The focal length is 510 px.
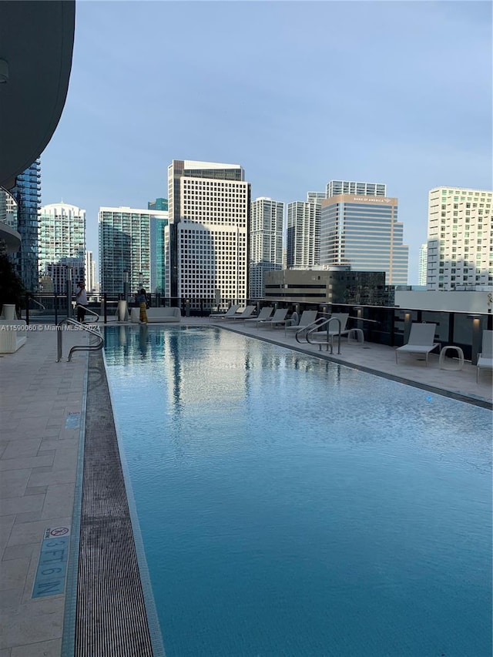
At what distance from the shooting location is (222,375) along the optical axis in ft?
25.0

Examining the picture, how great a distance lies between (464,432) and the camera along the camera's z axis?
188 inches

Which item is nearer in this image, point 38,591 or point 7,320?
point 38,591

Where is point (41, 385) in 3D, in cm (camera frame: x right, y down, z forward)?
(-259, 72, 643)

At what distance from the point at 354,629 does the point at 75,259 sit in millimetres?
78222

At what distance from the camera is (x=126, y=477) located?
350cm

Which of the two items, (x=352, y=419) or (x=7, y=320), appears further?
(x=7, y=320)

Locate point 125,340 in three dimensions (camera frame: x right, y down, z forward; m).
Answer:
(-2.97, 0.30, 12.52)

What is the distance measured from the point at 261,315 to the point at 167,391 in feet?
32.4

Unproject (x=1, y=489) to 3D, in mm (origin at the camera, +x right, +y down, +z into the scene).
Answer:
(-1508, 989, 3125)

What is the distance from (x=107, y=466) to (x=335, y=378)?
451cm

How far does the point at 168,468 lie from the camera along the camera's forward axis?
3.73 meters

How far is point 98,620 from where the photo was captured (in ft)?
6.40

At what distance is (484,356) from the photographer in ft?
23.7

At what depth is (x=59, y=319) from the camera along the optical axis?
1816 cm

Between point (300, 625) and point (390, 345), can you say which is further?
point (390, 345)

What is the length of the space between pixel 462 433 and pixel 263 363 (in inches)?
174

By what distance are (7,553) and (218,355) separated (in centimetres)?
755

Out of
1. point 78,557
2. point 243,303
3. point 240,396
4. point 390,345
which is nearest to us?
point 78,557

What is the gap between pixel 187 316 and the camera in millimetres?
21969

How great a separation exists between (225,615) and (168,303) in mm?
20774

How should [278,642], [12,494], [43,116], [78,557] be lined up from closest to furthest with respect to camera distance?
1. [278,642]
2. [78,557]
3. [12,494]
4. [43,116]

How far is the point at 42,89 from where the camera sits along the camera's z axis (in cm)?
629
